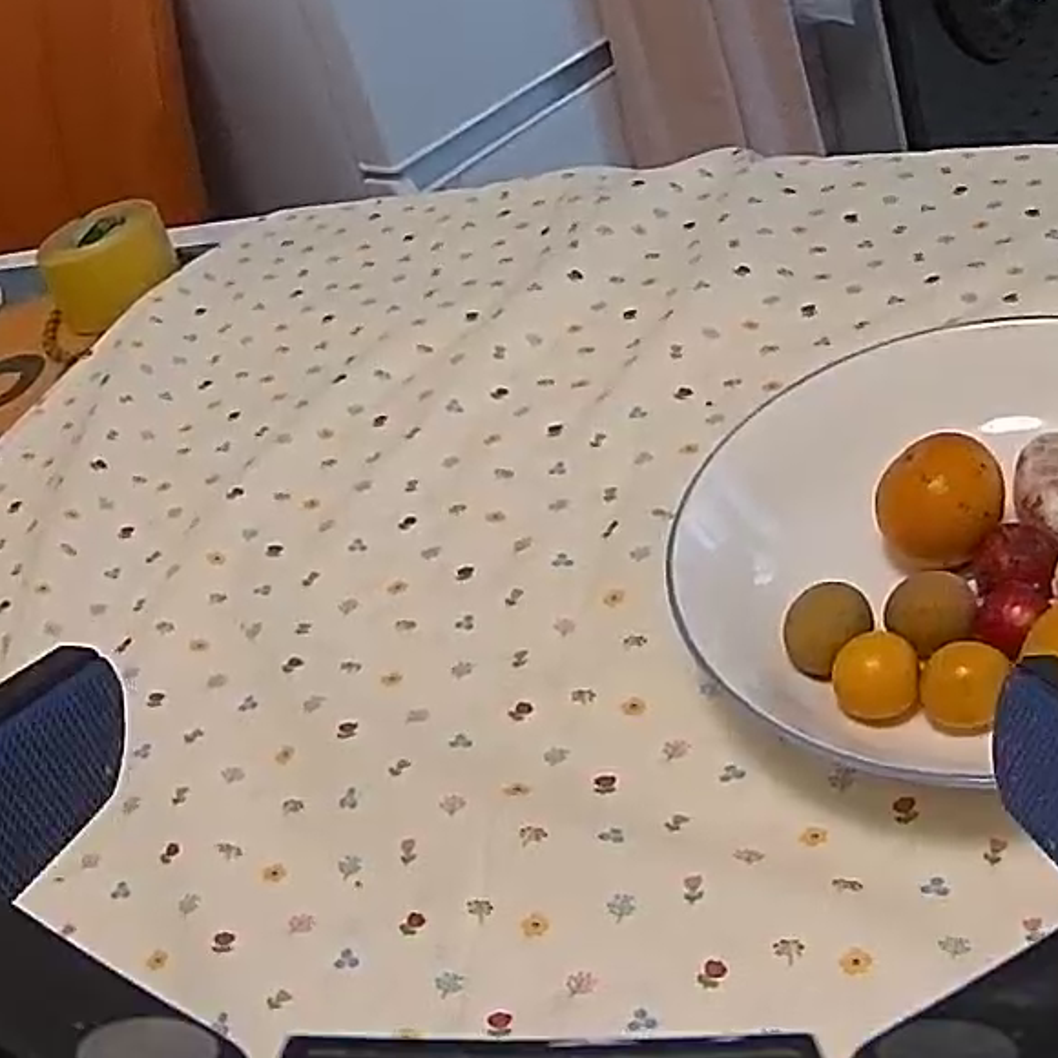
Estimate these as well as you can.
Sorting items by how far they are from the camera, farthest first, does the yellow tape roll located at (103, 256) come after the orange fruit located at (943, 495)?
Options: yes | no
no
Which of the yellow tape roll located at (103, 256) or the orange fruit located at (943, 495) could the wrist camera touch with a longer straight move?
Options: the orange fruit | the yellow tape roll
the yellow tape roll
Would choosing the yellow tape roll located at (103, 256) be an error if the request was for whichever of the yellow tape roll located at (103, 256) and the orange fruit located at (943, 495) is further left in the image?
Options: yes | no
no
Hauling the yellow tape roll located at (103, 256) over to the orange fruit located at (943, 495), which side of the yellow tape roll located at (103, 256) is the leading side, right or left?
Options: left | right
right
